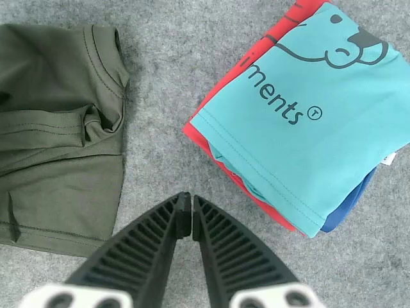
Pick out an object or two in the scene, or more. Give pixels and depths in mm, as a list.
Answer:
- teal shirt (333, 141): 231 mm
- bench (160, 64): 283 mm

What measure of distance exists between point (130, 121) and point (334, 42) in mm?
195

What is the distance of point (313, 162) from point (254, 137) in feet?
0.164

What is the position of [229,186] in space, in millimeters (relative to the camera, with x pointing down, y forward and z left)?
(32, 293, -18)

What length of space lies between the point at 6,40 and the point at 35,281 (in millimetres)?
226

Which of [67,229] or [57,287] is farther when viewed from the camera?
[67,229]

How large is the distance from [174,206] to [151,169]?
16.3 cm

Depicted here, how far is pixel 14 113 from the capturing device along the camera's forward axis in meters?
0.257

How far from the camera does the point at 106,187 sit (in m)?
0.278

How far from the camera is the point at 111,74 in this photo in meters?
0.248

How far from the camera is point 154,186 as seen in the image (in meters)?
0.284

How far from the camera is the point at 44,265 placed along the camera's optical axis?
0.893 ft

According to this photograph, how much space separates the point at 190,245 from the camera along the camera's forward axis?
288 mm

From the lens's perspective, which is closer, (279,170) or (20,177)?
(279,170)

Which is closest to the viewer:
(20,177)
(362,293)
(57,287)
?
(57,287)

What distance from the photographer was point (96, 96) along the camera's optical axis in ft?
0.835

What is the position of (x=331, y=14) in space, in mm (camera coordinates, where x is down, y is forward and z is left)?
(-117, 241, -100)

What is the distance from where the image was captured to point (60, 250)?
0.893 feet
